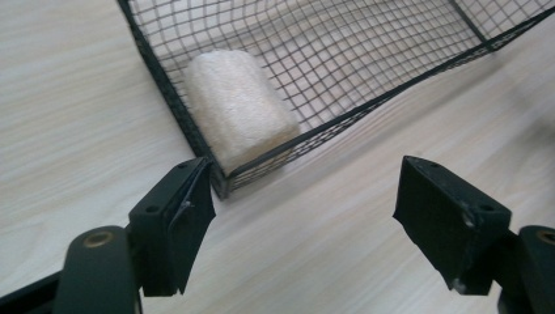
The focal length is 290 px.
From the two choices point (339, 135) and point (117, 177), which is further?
point (339, 135)

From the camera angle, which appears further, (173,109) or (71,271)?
(173,109)

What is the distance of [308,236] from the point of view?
22.7 cm

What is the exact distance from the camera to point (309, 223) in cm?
23.0

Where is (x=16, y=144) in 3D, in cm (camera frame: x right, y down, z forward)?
(-18.7, -0.9, 20.2)

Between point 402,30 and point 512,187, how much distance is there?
202mm

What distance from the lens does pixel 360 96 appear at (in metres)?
0.279

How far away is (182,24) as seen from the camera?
0.852ft

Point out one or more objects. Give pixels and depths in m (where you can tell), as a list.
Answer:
- pale roll (238, 109): 0.174 m
- wire basket (365, 104)

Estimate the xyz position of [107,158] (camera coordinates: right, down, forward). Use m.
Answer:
(-0.128, 0.001, 0.213)

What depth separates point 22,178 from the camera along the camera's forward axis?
0.197m

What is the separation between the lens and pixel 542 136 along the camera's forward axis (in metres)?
0.315

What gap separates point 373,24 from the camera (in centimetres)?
31.3

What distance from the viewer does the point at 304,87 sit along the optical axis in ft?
0.885

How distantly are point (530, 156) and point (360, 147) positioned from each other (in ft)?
0.655

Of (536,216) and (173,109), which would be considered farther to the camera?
(536,216)

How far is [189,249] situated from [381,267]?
0.650 feet

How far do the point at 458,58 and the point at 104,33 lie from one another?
28.7 centimetres
